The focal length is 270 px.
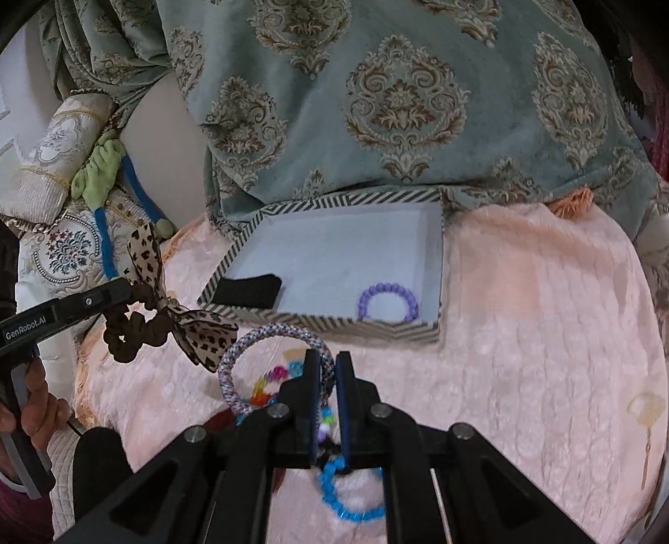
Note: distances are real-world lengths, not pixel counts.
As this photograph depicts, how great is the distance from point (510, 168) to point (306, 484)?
47.7 cm

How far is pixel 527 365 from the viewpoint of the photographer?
18.6cm

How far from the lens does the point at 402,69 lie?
0.33m

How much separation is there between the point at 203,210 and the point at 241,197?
0.924ft

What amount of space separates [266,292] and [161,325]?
16.8cm

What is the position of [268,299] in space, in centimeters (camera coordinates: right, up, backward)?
(-8.6, -3.5, -33.8)

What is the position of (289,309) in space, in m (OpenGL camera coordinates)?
(-0.057, -0.047, -0.333)

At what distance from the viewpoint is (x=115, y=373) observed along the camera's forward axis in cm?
32.5

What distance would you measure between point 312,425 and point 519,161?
44.1 cm

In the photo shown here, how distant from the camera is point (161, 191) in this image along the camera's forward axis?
2.435 ft

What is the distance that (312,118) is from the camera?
1.400ft

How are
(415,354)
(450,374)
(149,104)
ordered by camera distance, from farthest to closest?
(149,104)
(415,354)
(450,374)

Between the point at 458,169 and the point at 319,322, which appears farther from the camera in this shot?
the point at 458,169

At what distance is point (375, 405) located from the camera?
7.9 cm

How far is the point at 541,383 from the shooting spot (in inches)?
6.58

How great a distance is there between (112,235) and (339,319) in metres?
0.86

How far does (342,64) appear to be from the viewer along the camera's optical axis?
14.27 inches

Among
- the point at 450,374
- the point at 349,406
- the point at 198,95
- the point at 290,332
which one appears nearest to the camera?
the point at 349,406

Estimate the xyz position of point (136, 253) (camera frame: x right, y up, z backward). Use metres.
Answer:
(-0.173, 0.019, -0.186)

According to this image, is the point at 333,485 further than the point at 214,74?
No

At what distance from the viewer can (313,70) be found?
391 mm

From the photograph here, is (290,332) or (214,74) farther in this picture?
(214,74)
